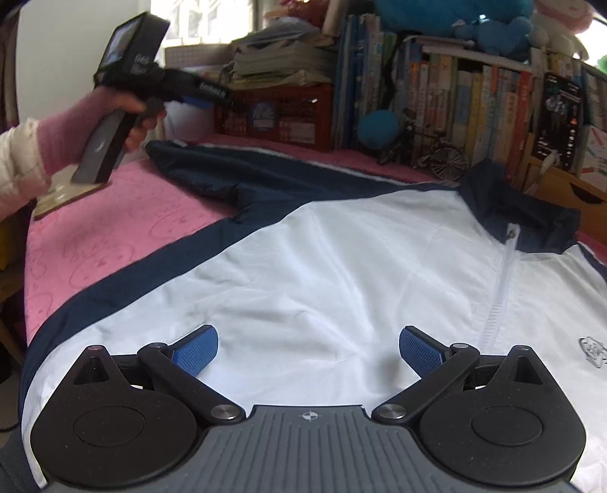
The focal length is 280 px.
Query: How far from the camera would you say the spot at pixel (253, 134) is (inches)? Reply in plain English.
Result: 24.7 inches from the camera.
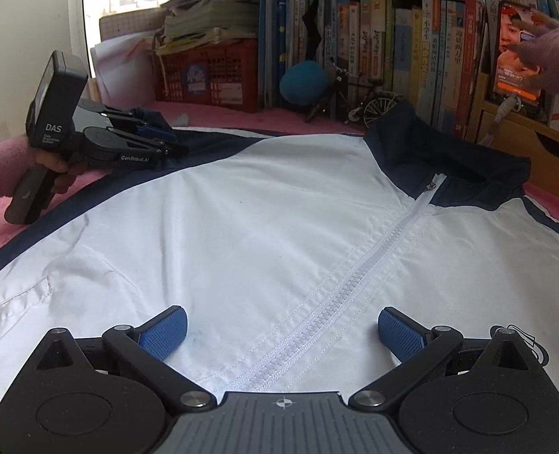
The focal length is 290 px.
Query: How far from the camera would you say the spot at pixel (66, 265) is (inches)? Reply in plain English.
Result: 6.3 inches from the camera.
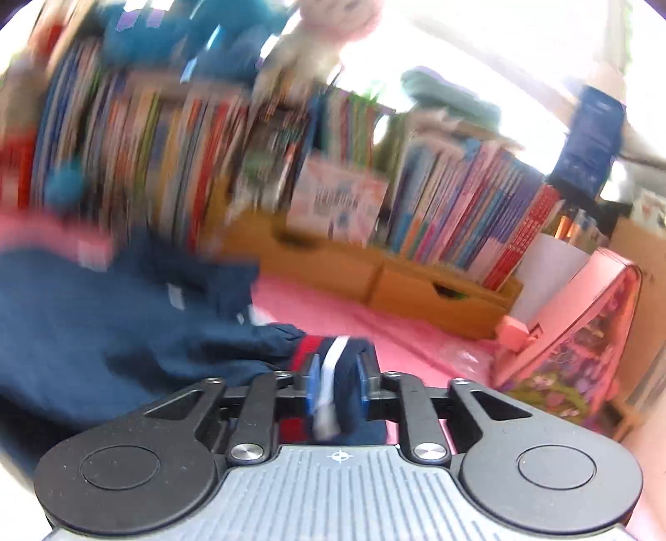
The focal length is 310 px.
Query: How far from the camera would you say the spot at pixel (451, 58) is (inches)? Reply in plain English.
Result: 18.2 inches from the camera.
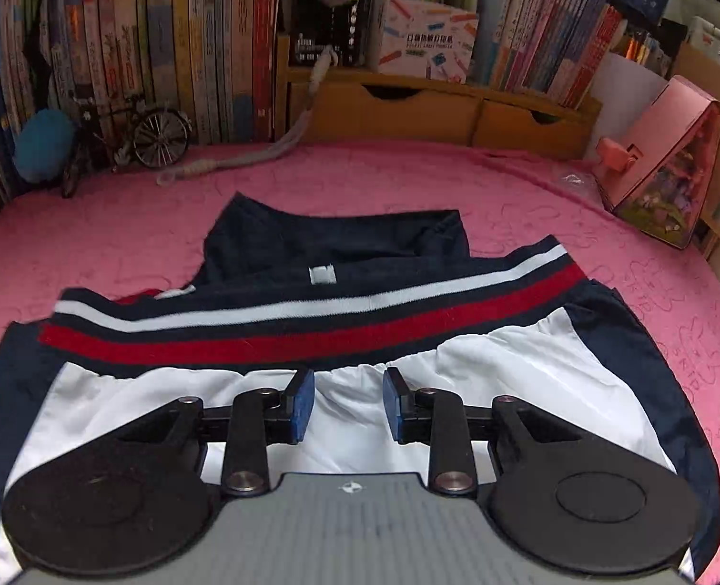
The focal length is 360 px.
Query: How far from the camera would you say the spot at pixel (357, 386) is (inches)? Reply in plain English.
Result: 6.4 inches from the camera.
